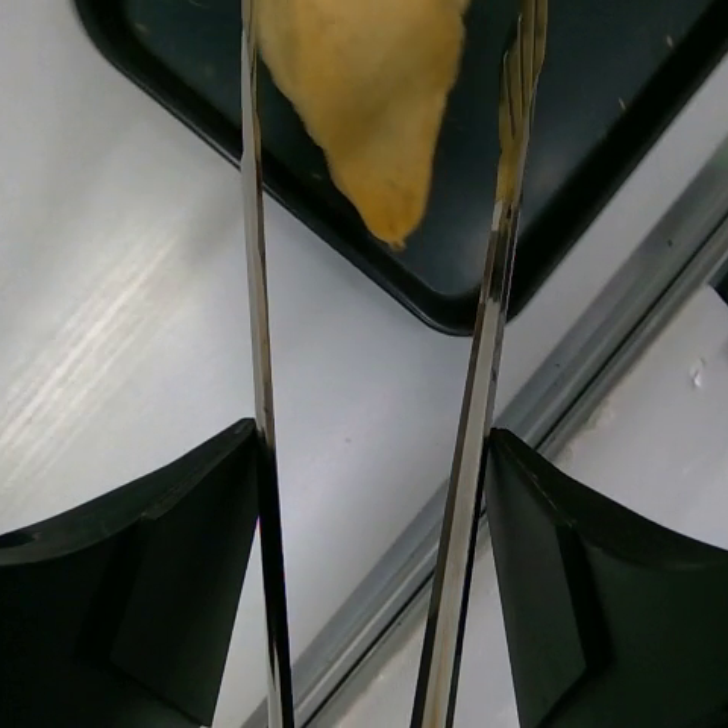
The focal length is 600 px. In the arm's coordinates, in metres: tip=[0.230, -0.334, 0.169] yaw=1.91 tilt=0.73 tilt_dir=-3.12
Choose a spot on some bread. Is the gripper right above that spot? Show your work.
Bread: at (366, 91)
Where the gripper would land: (302, 344)
Offset right in the picture ≈ 0.021 m
Offset up in the picture ≈ 0.106 m
Picture right, in the arm's axes = (cos(yaw), sin(yaw)) = (cos(1.91), sin(1.91)) = (-0.333, 0.943)
Picture up, in the arm's axes = (-sin(yaw), cos(yaw)) = (-0.943, -0.333)
Move = offset right * picture right + offset up * picture up = 0.021 * (-0.333, 0.943) + 0.106 * (-0.943, -0.333) = (-0.107, -0.015) m
New position = tip + move = (0.230, -0.334) + (-0.107, -0.015) = (0.123, -0.349) m
Distance to move = sqrt((-0.107)^2 + (-0.015)^2) = 0.108 m
Lined up (within 0.02 m)? 0.108 >= 0.02, so no
